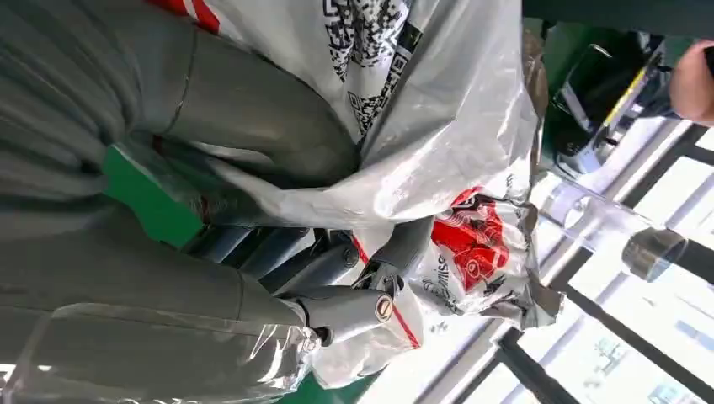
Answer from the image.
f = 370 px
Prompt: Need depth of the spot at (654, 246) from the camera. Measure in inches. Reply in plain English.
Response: It's roughly 17.8 inches from the lens.

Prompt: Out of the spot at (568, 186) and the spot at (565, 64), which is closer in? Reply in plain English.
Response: The closer one is the spot at (565, 64).

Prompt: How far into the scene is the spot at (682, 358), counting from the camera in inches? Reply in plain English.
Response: It's roughly 99.3 inches from the lens.

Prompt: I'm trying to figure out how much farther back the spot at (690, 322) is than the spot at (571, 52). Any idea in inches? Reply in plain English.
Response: Just about 84.7 inches.

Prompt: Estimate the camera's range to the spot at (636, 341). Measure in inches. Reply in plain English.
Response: I'd say 103.6 inches.

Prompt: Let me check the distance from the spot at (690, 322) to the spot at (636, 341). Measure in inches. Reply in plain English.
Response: Looks like 16.3 inches.

